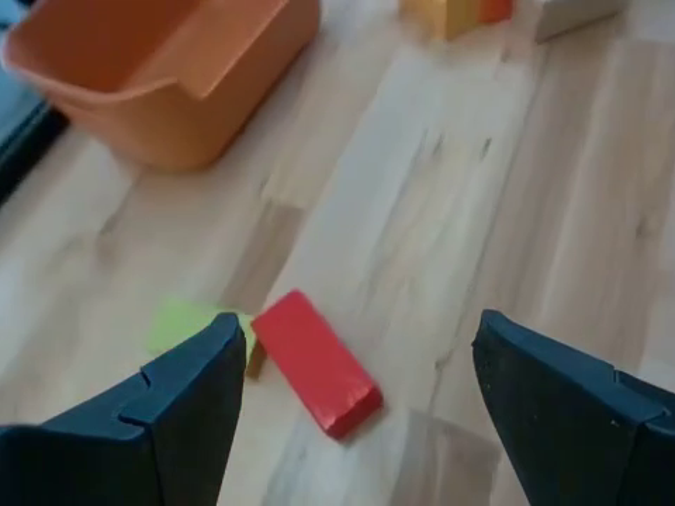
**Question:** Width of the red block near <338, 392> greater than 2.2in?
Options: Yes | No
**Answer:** No

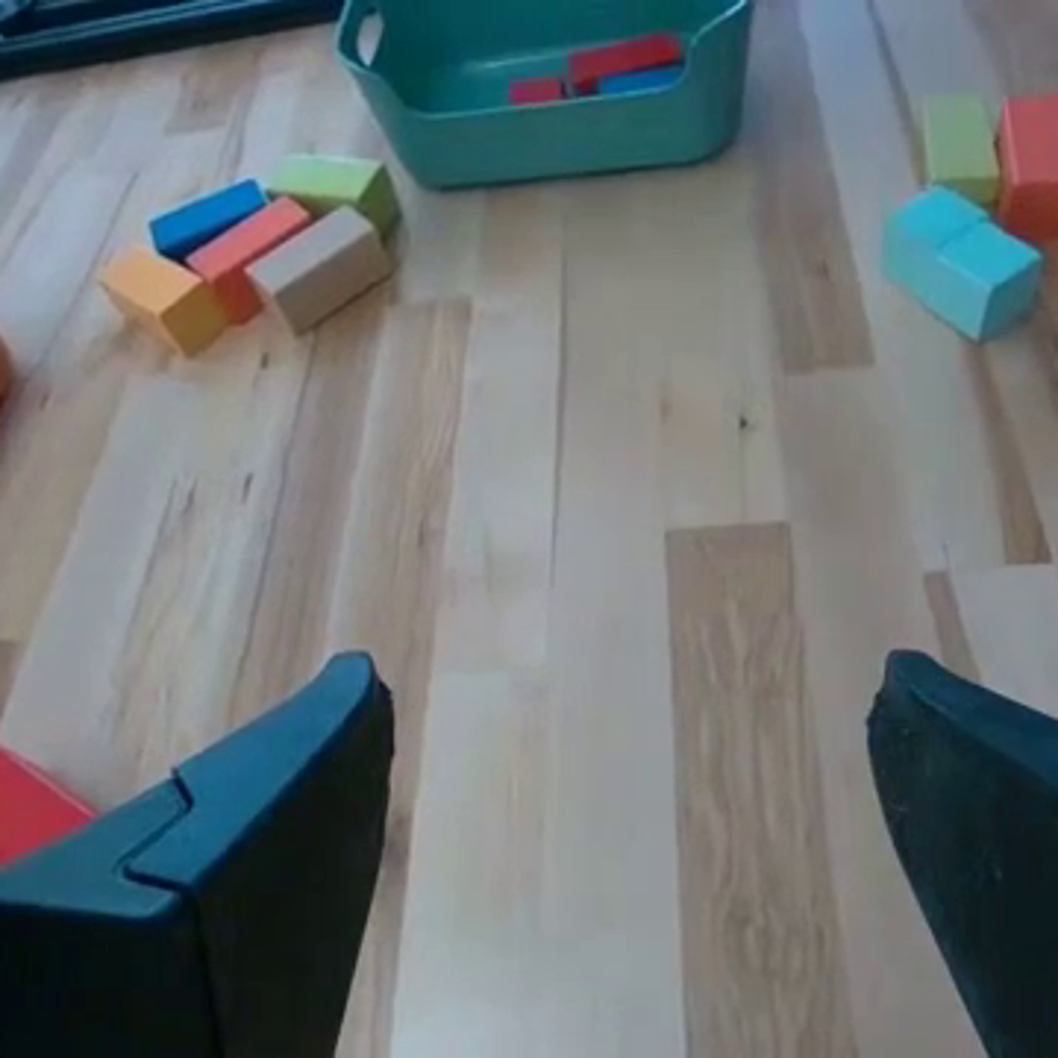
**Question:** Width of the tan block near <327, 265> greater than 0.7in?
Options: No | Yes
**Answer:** Yes

